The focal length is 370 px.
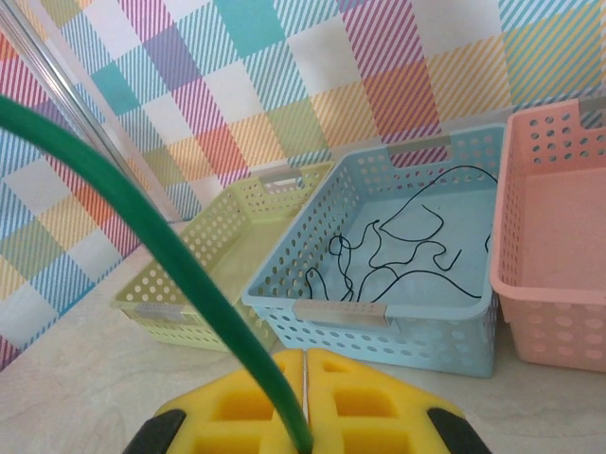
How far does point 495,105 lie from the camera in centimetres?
47.0

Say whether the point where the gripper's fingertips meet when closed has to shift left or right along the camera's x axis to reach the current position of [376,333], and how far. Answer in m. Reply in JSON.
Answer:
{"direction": "right", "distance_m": 0.059}

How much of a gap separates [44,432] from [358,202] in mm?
485

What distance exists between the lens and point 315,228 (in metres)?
0.451

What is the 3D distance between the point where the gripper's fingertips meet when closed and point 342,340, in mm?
237

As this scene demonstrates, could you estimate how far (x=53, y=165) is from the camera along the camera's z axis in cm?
75.0

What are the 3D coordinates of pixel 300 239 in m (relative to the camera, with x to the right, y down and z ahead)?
(0.002, 0.013, 0.421)

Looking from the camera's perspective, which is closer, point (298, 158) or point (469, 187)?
point (469, 187)

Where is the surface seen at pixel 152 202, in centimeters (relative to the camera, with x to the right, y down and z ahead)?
(-35.3, -6.2, 90.0)

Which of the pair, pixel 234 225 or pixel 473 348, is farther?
pixel 234 225

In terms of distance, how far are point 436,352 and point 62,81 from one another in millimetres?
852

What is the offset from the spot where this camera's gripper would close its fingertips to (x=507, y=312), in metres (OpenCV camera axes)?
(0.134, 0.020, 0.148)

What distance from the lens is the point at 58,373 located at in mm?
524

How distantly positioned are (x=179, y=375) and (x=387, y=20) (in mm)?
495

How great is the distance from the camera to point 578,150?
0.409 metres

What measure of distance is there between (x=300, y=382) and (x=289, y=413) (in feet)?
0.064

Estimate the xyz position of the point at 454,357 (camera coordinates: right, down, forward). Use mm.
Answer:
(113, 95, 270)

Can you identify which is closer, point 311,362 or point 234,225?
point 311,362

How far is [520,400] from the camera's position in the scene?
253 mm

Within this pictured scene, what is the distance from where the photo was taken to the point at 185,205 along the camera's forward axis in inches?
33.69

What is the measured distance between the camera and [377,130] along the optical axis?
0.556 m

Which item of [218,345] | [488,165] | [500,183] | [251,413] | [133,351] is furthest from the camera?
[133,351]

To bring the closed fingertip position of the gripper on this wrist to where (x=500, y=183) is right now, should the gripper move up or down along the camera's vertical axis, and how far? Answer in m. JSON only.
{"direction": "up", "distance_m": 0.073}

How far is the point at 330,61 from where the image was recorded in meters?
0.523

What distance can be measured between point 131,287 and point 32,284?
372mm

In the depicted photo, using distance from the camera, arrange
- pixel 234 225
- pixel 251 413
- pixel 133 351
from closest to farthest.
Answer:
pixel 251 413, pixel 133 351, pixel 234 225

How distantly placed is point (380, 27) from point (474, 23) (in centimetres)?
11.1
